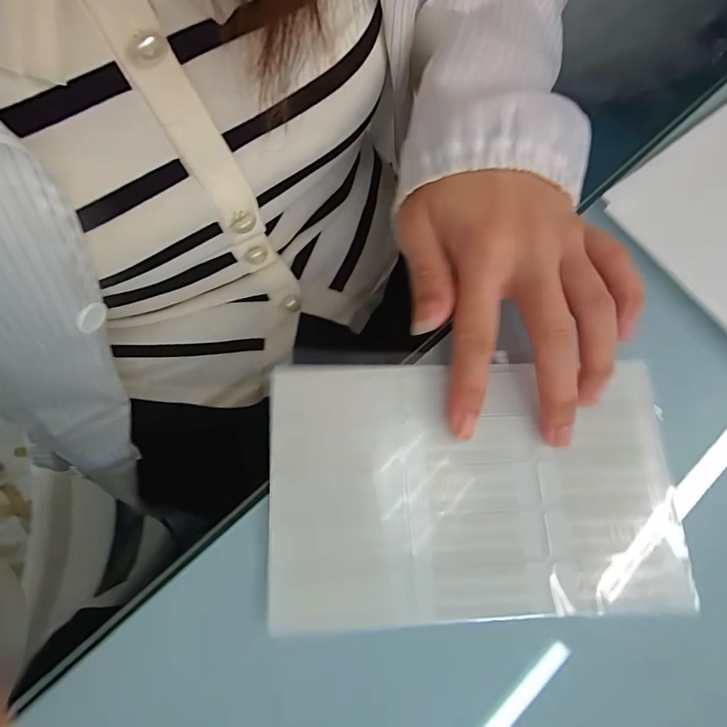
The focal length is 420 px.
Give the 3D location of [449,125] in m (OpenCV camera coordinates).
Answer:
(0.039, -0.107, 0.187)

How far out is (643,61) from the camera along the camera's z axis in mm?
1018

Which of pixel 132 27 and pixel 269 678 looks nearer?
pixel 132 27

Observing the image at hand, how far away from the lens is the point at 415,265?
20.3 cm

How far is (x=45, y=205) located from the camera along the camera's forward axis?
167 millimetres

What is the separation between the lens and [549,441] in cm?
19.6

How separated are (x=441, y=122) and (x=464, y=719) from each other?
0.878 meters

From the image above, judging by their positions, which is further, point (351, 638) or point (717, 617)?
point (351, 638)

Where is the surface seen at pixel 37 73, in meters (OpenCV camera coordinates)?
(-0.115, -0.102, 0.147)

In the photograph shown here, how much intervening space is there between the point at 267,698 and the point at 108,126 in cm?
90.2

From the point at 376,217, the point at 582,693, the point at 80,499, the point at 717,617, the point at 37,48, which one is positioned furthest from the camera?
the point at 582,693

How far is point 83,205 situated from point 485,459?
0.209 m

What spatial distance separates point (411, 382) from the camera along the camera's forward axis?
8.16 inches

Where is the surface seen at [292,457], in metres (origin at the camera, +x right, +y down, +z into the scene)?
(-0.034, 0.045, 0.199)

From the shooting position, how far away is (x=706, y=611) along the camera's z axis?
0.508m

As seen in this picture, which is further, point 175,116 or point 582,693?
point 582,693

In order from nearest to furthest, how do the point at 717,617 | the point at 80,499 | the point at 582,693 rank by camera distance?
the point at 80,499, the point at 717,617, the point at 582,693

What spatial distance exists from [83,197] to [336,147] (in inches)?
5.22

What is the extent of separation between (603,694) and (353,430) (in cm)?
68.9

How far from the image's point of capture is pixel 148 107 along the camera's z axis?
17.5 cm

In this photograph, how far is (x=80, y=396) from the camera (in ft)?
0.838

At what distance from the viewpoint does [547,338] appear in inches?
7.11

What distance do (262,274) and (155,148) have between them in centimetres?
10.4
